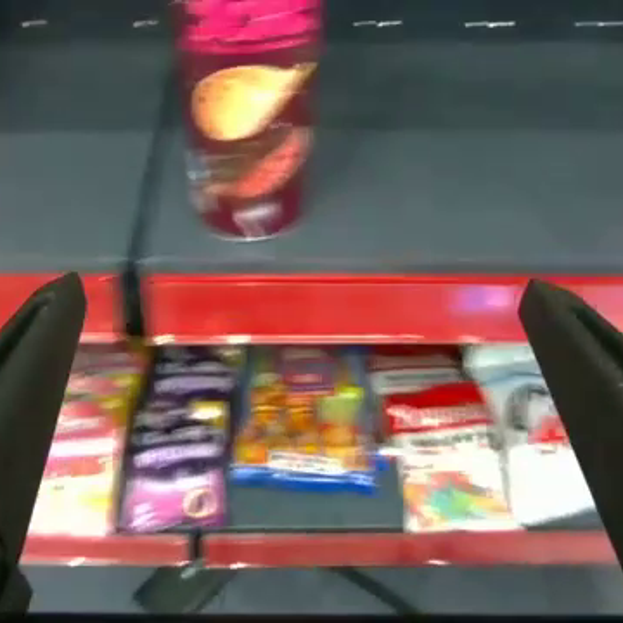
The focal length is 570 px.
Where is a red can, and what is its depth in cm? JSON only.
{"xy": [248, 37], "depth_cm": 23.9}
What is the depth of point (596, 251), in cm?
31.8
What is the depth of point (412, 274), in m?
0.308
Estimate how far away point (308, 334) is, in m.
0.318
